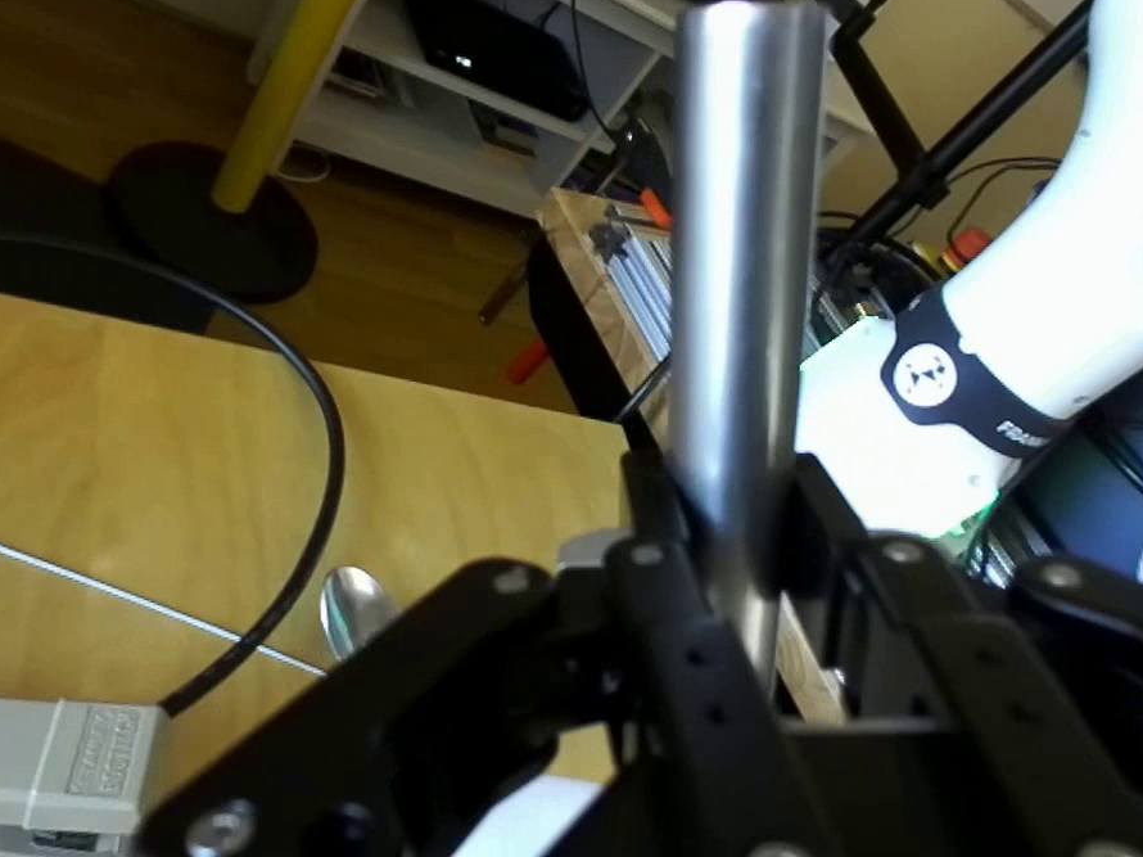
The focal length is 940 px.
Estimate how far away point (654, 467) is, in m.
0.159
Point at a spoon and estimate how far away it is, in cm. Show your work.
Position in the image: (355, 610)
Endpoints: (323, 630), (377, 581)
Span in the image = √((377 - 323)² + (630 - 581)²) = 73 px
True span ≈ 2.9 cm
Depth = focal length · true span / span in the image = 940 · 2.9 / 73 = 37.3 cm
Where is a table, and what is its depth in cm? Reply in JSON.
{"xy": [447, 458], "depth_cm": 50.5}
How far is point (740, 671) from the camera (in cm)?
9.6
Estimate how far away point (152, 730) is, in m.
0.283
